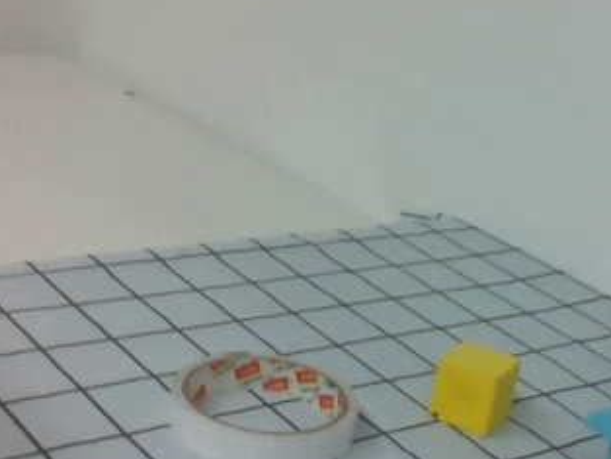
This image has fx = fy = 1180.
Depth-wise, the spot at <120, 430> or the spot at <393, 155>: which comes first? the spot at <120, 430>
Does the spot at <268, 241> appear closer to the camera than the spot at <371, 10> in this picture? yes
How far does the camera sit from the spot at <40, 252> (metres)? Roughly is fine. about 0.85 m
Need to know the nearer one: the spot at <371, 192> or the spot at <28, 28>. the spot at <371, 192>
